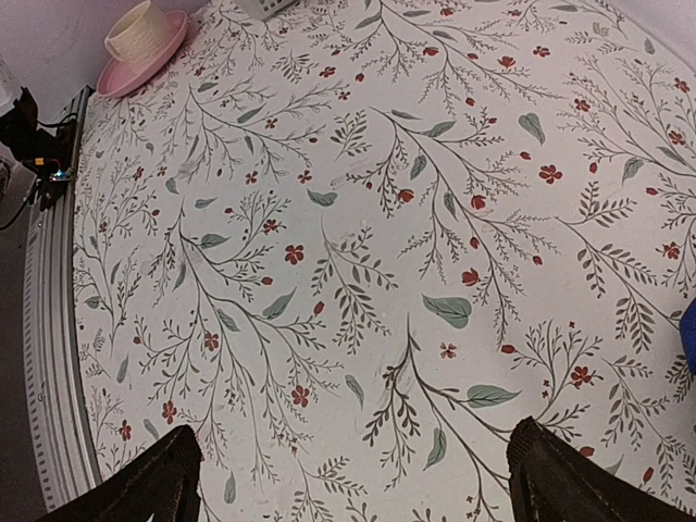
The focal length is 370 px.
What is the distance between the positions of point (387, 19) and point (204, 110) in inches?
9.17

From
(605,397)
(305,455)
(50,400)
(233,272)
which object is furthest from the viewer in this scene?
(50,400)

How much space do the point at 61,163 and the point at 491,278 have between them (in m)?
0.63

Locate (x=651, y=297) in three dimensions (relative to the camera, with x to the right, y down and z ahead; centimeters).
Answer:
(19.9, 2.5, 18.7)

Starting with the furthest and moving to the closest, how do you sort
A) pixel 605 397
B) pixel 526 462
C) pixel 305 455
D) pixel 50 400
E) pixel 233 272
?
pixel 50 400, pixel 233 272, pixel 305 455, pixel 605 397, pixel 526 462

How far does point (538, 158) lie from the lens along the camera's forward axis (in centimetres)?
24.5

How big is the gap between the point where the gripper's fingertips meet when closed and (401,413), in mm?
133

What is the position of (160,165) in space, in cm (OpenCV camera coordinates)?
(-21.5, -10.6, 37.5)

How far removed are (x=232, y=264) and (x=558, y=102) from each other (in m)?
0.30

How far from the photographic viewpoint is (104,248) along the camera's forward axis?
0.36m

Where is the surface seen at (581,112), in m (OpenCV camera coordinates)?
(0.189, -0.119, 0.246)

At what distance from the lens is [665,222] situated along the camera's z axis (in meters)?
0.20

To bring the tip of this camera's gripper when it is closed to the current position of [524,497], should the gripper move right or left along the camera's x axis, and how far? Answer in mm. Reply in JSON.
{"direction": "right", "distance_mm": 47}

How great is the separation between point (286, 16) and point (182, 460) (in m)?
0.50

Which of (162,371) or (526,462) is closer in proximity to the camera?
(526,462)

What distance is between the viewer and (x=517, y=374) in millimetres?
202

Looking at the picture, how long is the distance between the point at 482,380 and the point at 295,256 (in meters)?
0.16

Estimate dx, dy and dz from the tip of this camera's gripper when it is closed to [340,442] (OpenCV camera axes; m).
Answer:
(-0.007, 0.066, 0.126)

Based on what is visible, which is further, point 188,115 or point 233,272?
point 188,115

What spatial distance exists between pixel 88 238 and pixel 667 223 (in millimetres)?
578

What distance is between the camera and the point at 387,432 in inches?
8.40

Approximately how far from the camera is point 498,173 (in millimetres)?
251

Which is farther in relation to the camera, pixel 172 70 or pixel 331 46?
pixel 172 70

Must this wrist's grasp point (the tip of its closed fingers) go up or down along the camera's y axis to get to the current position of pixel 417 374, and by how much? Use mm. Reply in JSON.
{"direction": "down", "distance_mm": 20}

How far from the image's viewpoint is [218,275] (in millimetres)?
294

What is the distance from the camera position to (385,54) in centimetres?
33.0

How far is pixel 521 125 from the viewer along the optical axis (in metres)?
0.26
